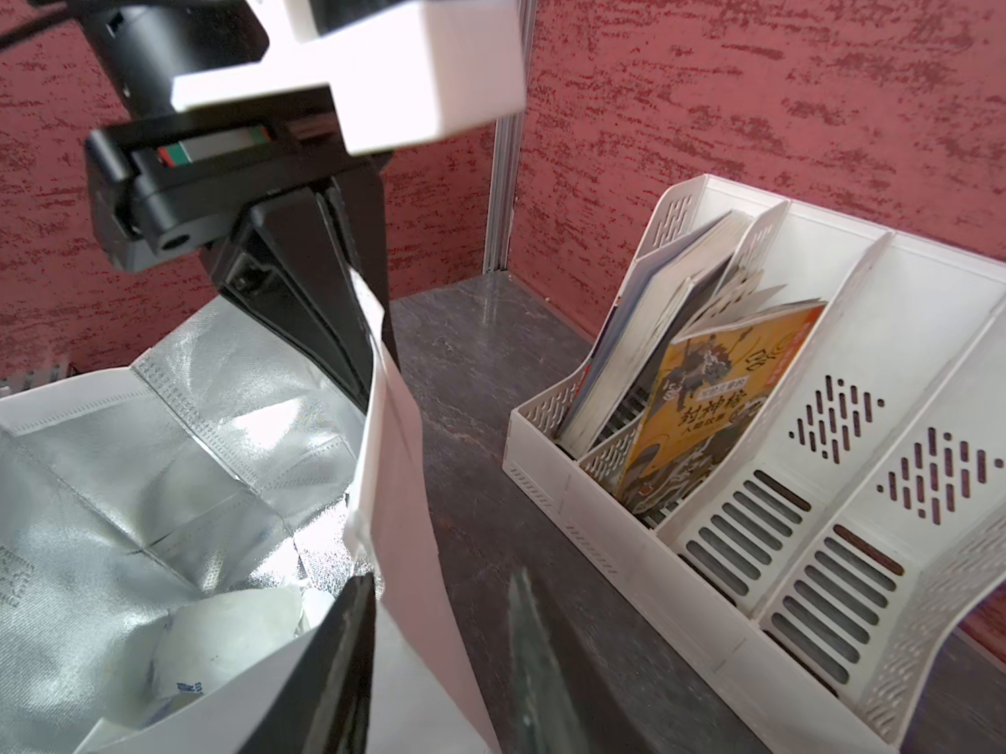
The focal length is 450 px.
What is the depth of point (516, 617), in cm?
9.0
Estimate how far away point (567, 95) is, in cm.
67.4
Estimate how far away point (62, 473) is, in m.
0.268
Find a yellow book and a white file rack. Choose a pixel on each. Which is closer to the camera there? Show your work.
Yellow book: pixel (725, 365), depth ≈ 36.1 cm
White file rack: pixel (905, 472), depth ≈ 42.1 cm
Depths: 36.1 < 42.1
Closer to the camera: yellow book
